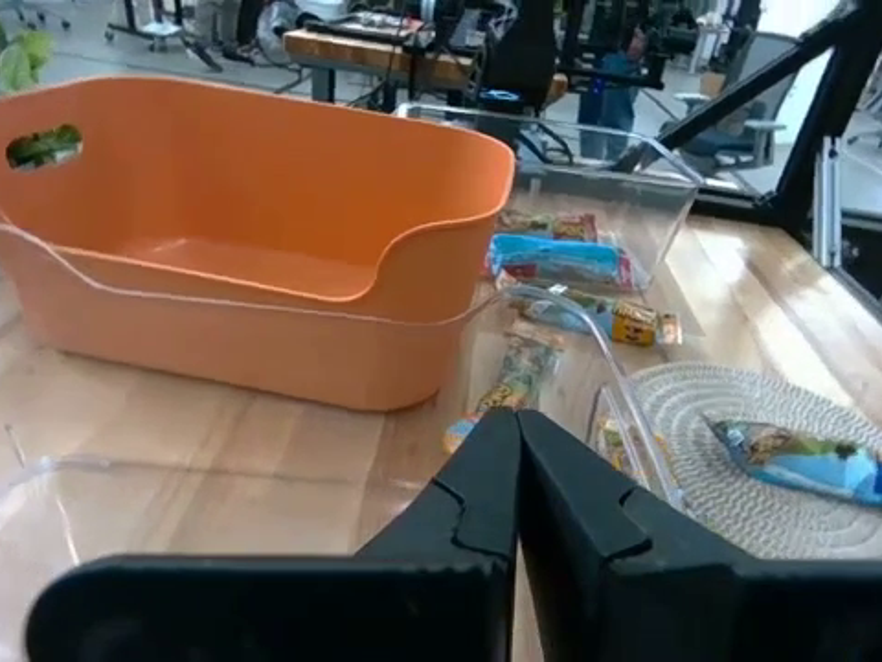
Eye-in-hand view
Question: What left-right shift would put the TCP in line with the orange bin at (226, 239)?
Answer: left by 7.8in

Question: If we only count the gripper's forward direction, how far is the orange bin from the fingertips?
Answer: 14.1in

